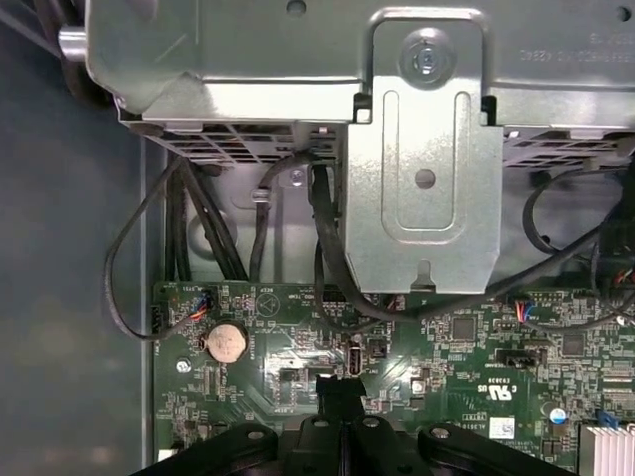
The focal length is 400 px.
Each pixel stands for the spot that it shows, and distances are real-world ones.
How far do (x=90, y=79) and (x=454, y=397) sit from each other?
8.54 inches

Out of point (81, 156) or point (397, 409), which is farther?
point (397, 409)

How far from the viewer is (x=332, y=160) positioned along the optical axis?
156 mm

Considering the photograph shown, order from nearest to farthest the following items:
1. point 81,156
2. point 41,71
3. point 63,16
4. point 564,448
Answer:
point 63,16
point 41,71
point 81,156
point 564,448

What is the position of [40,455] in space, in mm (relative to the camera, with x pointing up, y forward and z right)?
(-72, 129, -92)

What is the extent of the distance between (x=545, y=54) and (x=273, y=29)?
0.085 m

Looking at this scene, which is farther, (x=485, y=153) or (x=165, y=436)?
(x=165, y=436)

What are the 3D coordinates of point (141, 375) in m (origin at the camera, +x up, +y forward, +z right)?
(-0.071, 0.201, -0.091)

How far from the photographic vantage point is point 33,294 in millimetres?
125

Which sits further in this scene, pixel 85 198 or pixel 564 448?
pixel 564 448

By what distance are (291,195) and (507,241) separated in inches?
4.85

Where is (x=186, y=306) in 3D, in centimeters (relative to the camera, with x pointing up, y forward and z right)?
(-3.6, 20.8, -6.9)

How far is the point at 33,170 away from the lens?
124mm

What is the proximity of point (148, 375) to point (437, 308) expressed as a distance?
15.4 cm

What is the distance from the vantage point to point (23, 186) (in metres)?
0.121

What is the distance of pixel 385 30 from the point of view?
121 millimetres

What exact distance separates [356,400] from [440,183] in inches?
3.06

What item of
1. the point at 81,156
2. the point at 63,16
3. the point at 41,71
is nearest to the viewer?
the point at 63,16

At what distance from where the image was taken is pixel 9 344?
0.115m

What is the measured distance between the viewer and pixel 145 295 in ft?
0.662

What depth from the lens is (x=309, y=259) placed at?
220 mm

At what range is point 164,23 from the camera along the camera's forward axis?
0.109 metres

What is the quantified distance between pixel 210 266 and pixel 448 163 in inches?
5.84
